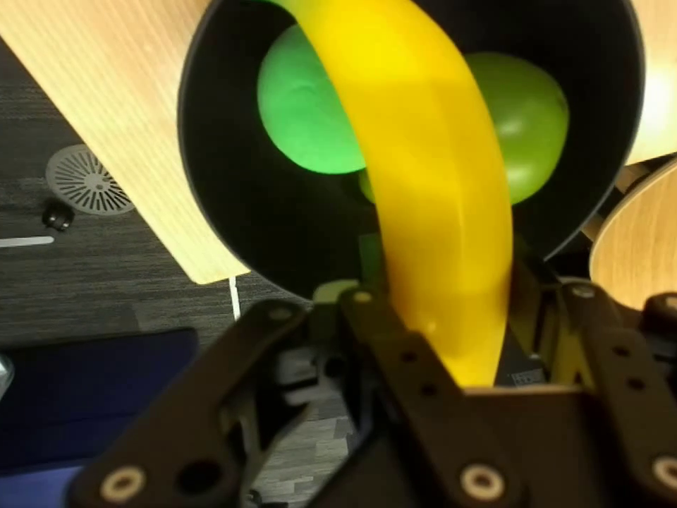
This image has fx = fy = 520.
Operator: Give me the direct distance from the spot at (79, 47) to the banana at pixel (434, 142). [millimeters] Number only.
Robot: 192
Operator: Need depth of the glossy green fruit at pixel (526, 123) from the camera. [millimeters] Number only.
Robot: 224
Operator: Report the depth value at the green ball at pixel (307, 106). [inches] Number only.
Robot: 8.4
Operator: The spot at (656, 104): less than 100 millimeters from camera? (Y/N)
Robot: N
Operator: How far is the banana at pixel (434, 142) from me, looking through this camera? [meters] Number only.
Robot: 0.132
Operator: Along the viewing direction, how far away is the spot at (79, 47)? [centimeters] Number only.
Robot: 24.3
